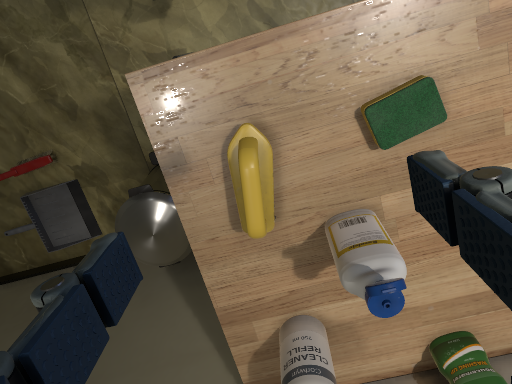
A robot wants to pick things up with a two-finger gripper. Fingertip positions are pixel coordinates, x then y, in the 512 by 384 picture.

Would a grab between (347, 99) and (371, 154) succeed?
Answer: No

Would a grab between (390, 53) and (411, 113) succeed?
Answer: No

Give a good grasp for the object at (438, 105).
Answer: [[388, 82], [412, 139]]

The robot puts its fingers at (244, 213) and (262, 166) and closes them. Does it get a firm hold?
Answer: No

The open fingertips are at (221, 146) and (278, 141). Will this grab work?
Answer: No

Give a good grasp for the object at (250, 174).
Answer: [[226, 192], [279, 188]]

